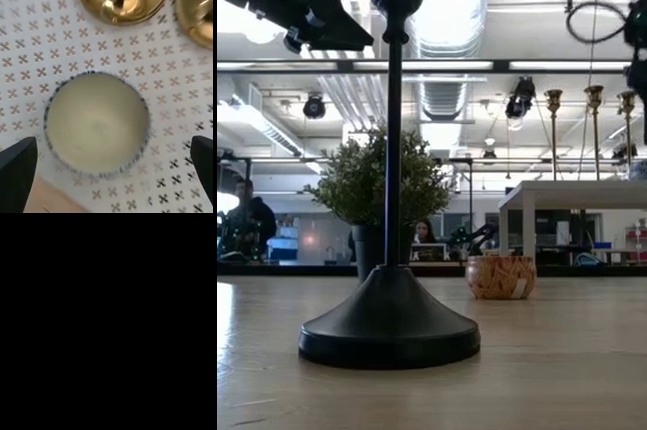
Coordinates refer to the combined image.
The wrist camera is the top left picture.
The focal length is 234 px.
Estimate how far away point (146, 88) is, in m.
0.164
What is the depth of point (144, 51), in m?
0.164
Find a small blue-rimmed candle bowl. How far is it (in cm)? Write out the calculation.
Position in the image: (97, 126)
Edge pixels: (44, 123), (148, 123)
Size in the image = 148 - 44 = 104 px
Real size ≈ 5.8 cm
Distance from the camera = focal length × real size / size in the image = 234 × 5.8 / 104 = 13.1 cm
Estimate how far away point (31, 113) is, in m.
0.163
